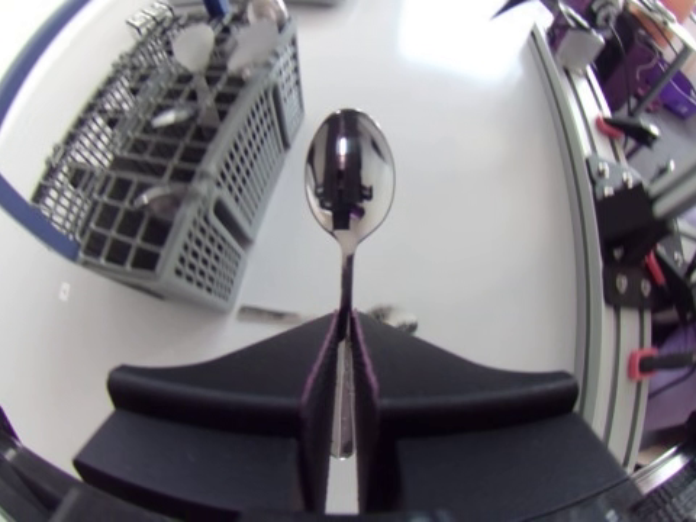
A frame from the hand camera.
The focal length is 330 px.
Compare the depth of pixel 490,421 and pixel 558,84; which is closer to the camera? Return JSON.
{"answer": "pixel 490,421"}
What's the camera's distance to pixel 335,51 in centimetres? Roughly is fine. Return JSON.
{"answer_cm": 34}
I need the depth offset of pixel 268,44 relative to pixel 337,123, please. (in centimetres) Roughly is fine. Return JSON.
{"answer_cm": 6}
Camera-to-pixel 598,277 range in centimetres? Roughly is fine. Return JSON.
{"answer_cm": 23}
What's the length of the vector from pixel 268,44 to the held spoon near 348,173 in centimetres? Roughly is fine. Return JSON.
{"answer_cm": 12}
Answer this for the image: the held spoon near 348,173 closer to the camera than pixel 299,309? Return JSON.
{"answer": true}
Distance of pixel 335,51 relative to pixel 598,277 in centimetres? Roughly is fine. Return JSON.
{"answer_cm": 38}
